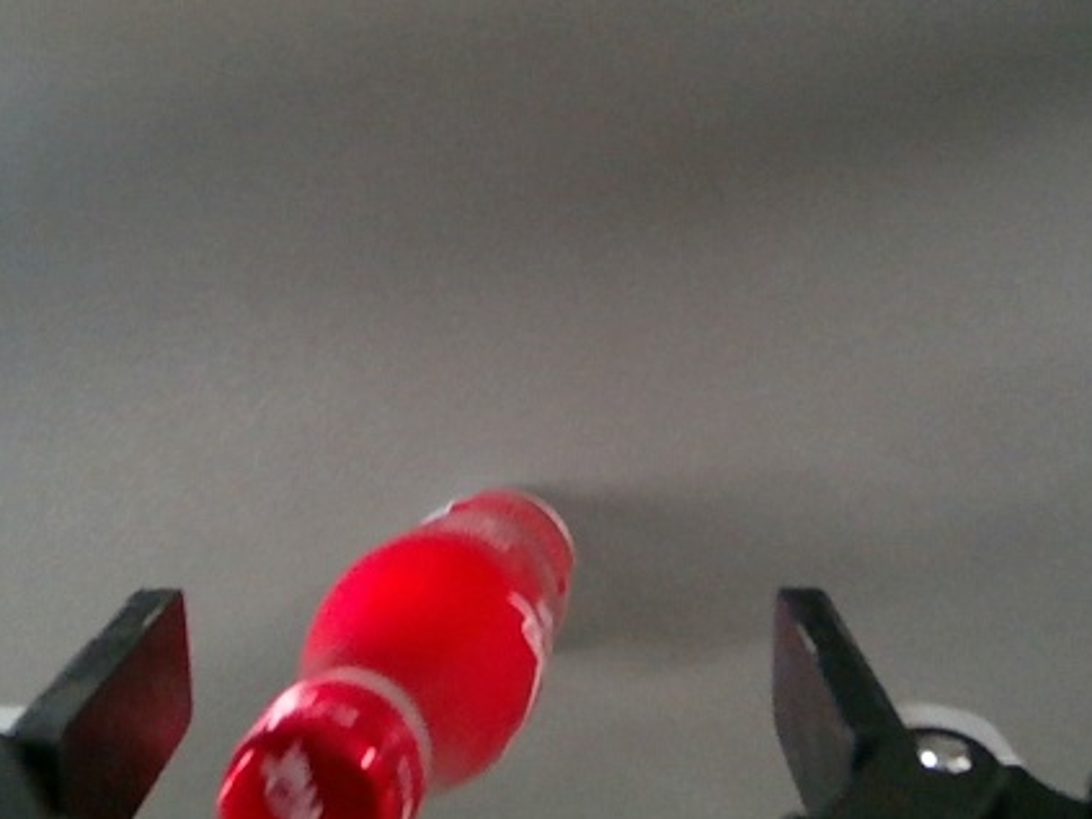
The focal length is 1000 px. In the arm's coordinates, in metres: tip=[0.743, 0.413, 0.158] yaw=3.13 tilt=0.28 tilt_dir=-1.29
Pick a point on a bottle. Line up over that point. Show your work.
Bottle: pixel (427, 649)
Where the gripper would land: (545, 510)
Error right in the image ≈ -0.013 m
Error up in the image ≈ -0.014 m
Image right, in the arm's axes = (cos(yaw), sin(yaw)) = (cos(3.13), sin(3.13)) = (-1.000, 0.012)
Image up, in the arm's axes = (-sin(yaw), cos(yaw)) = (-0.012, -1.000)
Move = error right * image right + error up * image up = -0.013 * (-1.000, 0.012) + (-0.014) * (-0.012, -1.000) = (0.013, 0.014) m
New position = tip + move = (0.743, 0.413) + (0.013, 0.014) = (0.756, 0.427) m
Length of the move = sqrt(0.013^2 + 0.014^2) = 0.019 m
Lined up before moving (within 0.02 m)? 0.019 < 0.02, so yes
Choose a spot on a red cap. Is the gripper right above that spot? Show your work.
Red cap: pixel (323, 786)
Where the gripper would land: (545, 510)
Error right in the image ≈ -0.020 m
Error up in the image ≈ -0.024 m
Image right, in the arm's axes = (cos(yaw), sin(yaw)) = (cos(3.13), sin(3.13)) = (-1.000, 0.012)
Image up, in the arm's axes = (-sin(yaw), cos(yaw)) = (-0.012, -1.000)
Move = error right * image right + error up * image up = -0.020 * (-1.000, 0.012) + (-0.024) * (-0.012, -1.000) = (0.020, 0.024) m
New position = tip + move = (0.743, 0.413) + (0.020, 0.024) = (0.763, 0.437) m
Length of the move = sqrt(0.020^2 + 0.024^2) = 0.031 m
Lined up (within 0.02 m)? 0.031 >= 0.02, so no
